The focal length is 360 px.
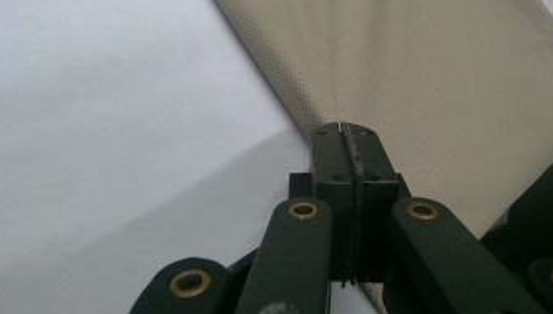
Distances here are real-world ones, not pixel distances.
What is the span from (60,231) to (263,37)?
0.090 meters

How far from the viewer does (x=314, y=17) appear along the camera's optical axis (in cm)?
14.4

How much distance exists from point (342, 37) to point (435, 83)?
0.149 ft

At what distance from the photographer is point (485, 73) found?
0.160 metres

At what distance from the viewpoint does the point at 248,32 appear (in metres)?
0.134

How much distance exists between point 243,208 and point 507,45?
6.18 inches

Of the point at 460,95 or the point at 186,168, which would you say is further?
the point at 460,95

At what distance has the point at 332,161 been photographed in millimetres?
90

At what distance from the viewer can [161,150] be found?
0.114 meters

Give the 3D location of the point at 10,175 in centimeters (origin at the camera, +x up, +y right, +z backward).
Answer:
(-0.5, -7.2, -10.4)

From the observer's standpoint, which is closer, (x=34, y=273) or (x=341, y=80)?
(x=34, y=273)

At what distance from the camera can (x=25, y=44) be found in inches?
4.50

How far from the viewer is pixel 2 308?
0.307ft

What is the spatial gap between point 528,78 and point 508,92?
0.018m

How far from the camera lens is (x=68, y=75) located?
115 mm

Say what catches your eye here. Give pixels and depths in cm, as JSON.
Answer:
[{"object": "white table cover", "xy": [93, 117], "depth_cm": 11.3}, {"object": "beige trouser leg", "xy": [440, 58], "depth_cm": 15.6}]

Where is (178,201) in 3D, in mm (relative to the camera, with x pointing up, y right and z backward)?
(-13, -29, -110)

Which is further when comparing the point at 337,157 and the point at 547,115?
the point at 547,115
